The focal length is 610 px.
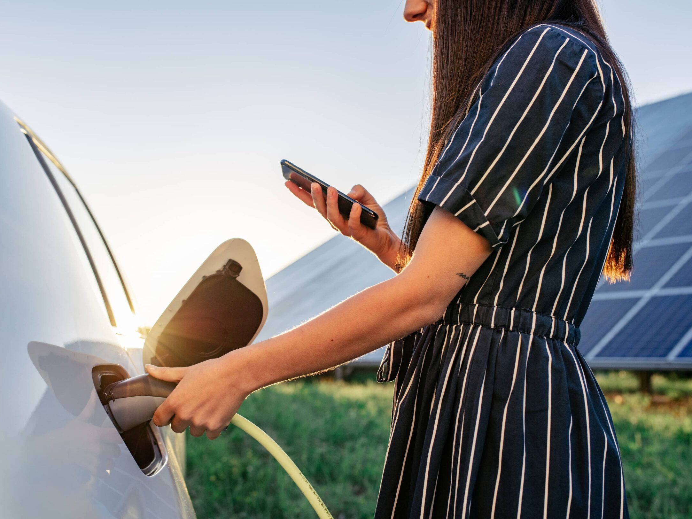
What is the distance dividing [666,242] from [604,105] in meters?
6.15

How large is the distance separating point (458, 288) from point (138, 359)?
0.78 metres

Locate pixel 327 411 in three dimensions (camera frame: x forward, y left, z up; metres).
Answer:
(5.24, 0.16, -1.30)

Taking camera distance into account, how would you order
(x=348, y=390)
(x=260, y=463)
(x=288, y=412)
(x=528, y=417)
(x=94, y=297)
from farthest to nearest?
(x=348, y=390), (x=288, y=412), (x=260, y=463), (x=94, y=297), (x=528, y=417)

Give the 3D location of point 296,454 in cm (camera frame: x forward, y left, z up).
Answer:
(413, 34, -133)

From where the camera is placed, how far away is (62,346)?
81 centimetres

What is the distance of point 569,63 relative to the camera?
92cm

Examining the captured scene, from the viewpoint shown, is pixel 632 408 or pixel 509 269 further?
pixel 632 408

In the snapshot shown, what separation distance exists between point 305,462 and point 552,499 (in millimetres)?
3317

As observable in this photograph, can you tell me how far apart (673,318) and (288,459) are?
5155mm

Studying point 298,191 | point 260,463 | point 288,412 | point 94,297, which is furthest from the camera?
point 288,412

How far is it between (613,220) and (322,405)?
4.82 meters

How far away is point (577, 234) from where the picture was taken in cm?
96

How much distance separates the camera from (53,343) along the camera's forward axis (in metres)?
0.78

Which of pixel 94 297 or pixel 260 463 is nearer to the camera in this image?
pixel 94 297

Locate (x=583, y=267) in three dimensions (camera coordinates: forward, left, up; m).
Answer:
(0.99, -0.38, -0.01)

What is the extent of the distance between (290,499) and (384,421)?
1.52 m

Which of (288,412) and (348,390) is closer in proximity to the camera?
(288,412)

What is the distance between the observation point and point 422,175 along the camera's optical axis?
115 cm

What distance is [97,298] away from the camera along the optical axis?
3.95 feet

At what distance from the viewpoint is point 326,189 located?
1338 millimetres

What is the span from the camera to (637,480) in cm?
334

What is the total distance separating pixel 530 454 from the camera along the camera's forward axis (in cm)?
88
